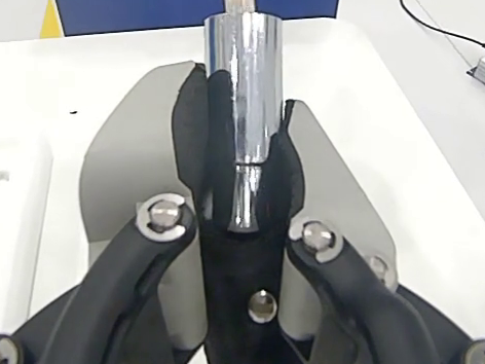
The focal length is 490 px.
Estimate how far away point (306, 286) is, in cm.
8.4
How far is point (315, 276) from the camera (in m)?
0.082
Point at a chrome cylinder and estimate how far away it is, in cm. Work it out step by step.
Pixel: (243, 45)
Endpoints: (243, 11), (246, 231)
Apparent size = sqrt((246 - 243)**2 + (231 - 11)**2) = 220 px
True size ~ 5.0 cm
Distance = focal length * true size / apparent size = 490 * 5.0 / 220 = 11.1 cm
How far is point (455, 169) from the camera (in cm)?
129.1
